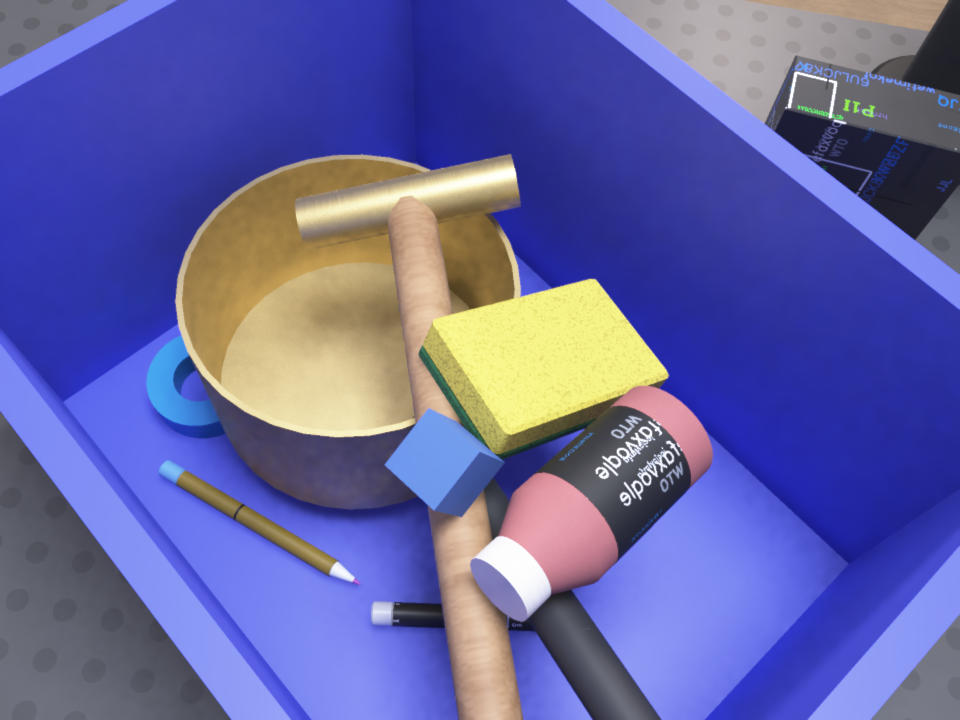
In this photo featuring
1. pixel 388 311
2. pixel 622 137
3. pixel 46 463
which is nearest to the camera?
pixel 46 463

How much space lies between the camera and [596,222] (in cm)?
51.8

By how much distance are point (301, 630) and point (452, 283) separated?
8.59 inches

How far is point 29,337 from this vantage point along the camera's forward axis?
1.637 feet

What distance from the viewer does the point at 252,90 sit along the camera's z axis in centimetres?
48.7

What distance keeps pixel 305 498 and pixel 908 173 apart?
1.148 feet

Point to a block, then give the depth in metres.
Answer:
[444,464], 0.367 metres

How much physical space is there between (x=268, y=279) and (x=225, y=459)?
0.109 metres

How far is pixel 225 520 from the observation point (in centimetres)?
53.0

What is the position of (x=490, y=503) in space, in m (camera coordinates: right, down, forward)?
(0.005, 0.062, 0.406)

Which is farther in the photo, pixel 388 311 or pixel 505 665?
pixel 388 311

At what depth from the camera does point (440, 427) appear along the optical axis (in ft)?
1.218

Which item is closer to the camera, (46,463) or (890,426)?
(46,463)

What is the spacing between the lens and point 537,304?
0.434 meters

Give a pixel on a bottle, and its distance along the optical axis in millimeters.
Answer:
[593,501], 355 millimeters

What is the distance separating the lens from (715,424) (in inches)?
21.77

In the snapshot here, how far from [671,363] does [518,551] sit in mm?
232

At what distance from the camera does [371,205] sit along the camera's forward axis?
0.466 metres

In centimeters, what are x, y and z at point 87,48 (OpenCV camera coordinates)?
(-16.5, -13.1, 39.8)
